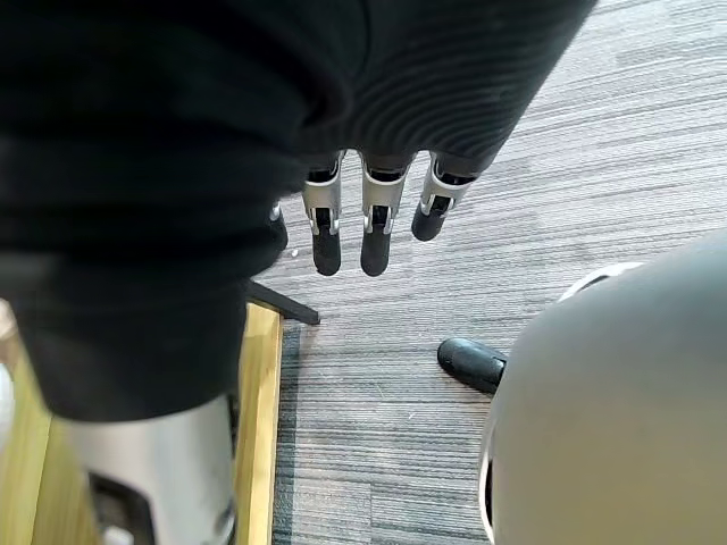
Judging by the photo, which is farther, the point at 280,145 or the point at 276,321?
the point at 276,321

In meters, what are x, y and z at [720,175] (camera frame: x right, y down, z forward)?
(0.518, -0.155, 0.473)

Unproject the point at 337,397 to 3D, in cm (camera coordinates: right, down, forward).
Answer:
(-2.8, 19.5, 59.1)

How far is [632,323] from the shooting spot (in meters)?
0.118

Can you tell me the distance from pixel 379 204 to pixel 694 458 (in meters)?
0.122

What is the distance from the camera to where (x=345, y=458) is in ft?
1.841

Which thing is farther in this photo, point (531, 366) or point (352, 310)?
point (352, 310)

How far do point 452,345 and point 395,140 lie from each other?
1.643 ft

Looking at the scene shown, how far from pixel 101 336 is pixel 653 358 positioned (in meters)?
0.144

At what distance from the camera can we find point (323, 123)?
2.38 inches

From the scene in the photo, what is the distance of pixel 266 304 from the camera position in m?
0.516

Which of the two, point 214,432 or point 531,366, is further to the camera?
point 531,366

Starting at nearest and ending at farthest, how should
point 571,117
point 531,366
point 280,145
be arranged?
point 280,145, point 531,366, point 571,117

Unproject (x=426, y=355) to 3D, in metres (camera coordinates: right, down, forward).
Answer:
(0.117, 0.115, 0.556)

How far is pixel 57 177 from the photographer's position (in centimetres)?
3.6

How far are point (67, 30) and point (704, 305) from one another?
15.8cm

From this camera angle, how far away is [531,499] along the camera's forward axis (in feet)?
0.424

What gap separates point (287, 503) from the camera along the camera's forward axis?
1.886 feet

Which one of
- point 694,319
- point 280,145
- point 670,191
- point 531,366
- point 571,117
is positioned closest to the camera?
point 280,145

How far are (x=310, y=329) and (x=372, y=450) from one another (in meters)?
0.231

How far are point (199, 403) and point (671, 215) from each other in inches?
25.68

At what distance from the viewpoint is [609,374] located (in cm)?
11.6

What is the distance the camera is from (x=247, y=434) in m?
0.517
